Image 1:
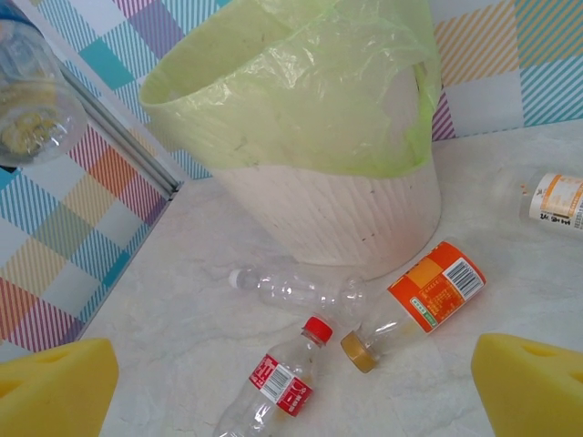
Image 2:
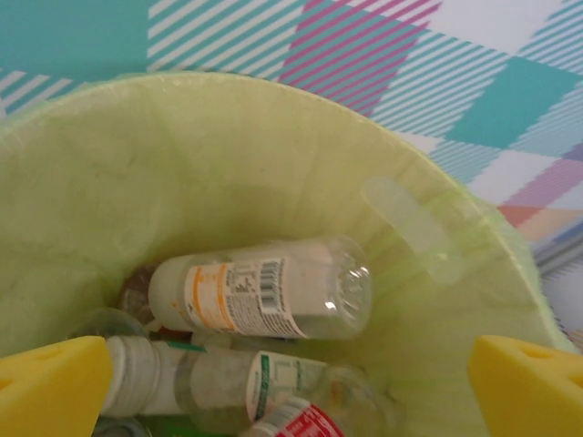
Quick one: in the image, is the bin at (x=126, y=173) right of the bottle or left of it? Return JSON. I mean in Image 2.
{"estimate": "left"}
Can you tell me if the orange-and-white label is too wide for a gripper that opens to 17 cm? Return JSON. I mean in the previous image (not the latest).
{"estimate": false}
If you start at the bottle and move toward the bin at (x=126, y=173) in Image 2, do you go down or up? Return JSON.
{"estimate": "up"}
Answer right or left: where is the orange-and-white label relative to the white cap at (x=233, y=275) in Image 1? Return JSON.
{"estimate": "right"}
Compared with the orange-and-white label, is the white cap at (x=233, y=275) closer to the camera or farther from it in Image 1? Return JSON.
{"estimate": "farther"}
